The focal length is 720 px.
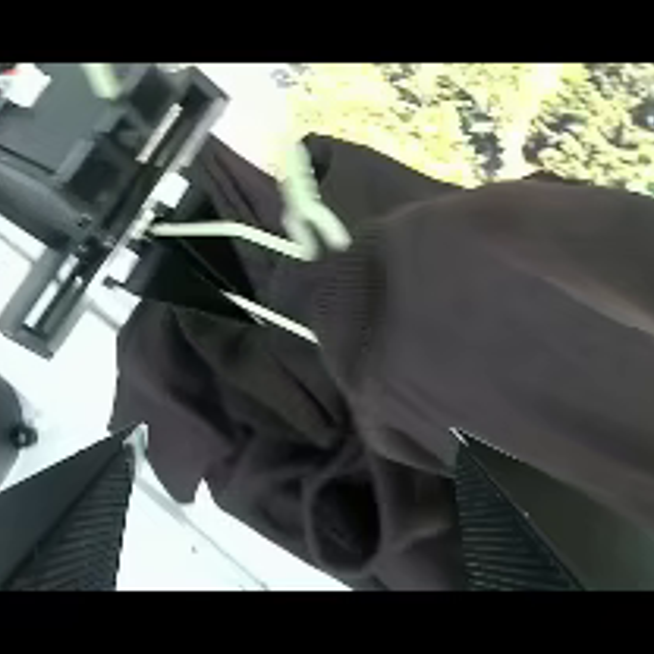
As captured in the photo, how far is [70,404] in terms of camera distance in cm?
56.5

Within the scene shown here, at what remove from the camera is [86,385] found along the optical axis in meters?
0.564

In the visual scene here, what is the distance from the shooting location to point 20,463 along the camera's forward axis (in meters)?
0.570

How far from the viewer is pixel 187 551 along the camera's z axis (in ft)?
1.736

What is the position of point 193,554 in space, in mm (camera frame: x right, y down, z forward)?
(-100, 171, 528)

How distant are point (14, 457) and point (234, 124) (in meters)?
0.316

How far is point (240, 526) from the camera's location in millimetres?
514

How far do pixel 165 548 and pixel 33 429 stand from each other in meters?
0.146

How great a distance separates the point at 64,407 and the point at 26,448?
0.047 m

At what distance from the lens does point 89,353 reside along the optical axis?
22.25 inches

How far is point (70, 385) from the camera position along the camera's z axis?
1.868 ft

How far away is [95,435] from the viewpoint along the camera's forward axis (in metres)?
0.554

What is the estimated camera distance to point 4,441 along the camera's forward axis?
55.1cm

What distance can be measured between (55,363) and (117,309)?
2.95 inches

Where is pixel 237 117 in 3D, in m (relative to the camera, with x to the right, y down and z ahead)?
(-0.068, -0.158, 0.550)

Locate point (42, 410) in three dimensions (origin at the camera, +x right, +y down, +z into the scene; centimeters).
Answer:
(-23.0, 6.7, 56.9)
